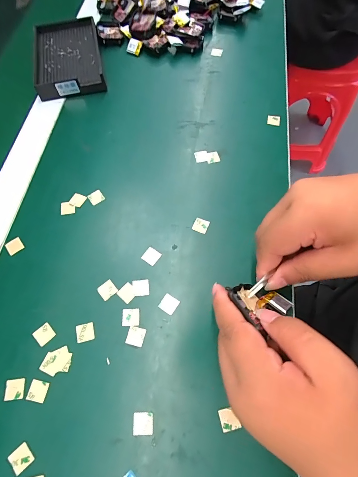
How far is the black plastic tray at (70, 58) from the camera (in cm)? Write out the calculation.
Edge pixels: (59, 22), (72, 96)
Actual span: about 10.8 cm
Apparent span = sqrt((72 - 59)^2 + (96 - 22)^2) = 75 px
Focal length: about 270 px
Depth = focal length * actual span / apparent span = 270 * 10.8 / 75 = 38.9 cm
